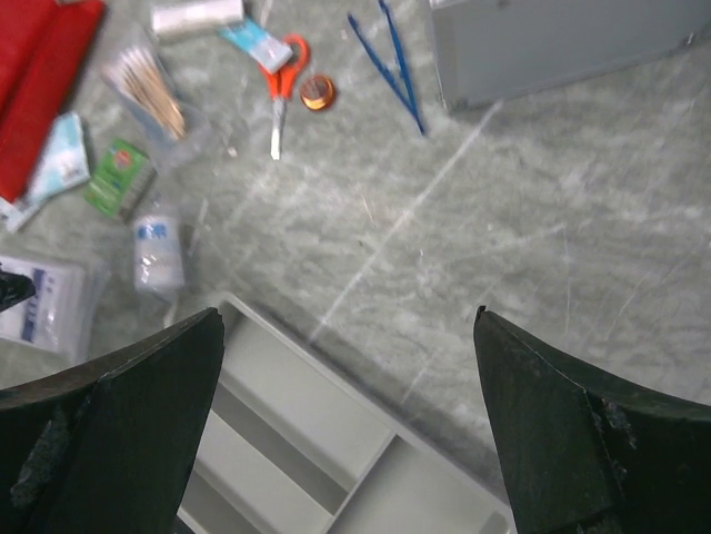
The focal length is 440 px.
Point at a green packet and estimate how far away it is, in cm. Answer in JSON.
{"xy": [117, 186], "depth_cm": 34.2}
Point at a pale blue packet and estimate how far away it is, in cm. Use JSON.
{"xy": [248, 36], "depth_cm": 33.4}
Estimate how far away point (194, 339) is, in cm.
12.4
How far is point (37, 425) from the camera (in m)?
0.065
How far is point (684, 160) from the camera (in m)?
0.265
